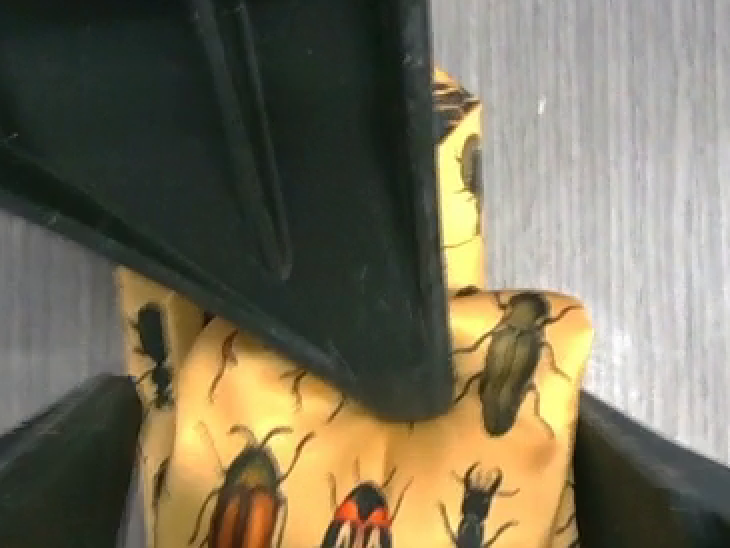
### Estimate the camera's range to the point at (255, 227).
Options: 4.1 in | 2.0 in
4.1 in

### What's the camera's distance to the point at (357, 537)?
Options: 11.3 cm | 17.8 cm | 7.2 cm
11.3 cm

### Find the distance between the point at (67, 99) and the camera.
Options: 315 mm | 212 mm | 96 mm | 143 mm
96 mm

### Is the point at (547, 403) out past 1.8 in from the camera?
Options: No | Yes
Yes

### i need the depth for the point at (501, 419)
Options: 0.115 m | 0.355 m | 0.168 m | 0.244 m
0.115 m

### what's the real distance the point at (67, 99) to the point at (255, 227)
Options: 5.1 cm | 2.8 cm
2.8 cm

